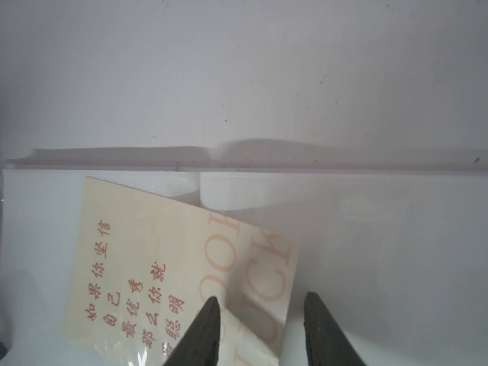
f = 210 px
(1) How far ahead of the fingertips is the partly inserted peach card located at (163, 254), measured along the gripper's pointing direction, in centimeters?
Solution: 2.9 cm ahead.
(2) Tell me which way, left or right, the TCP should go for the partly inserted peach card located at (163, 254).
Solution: My answer: left.
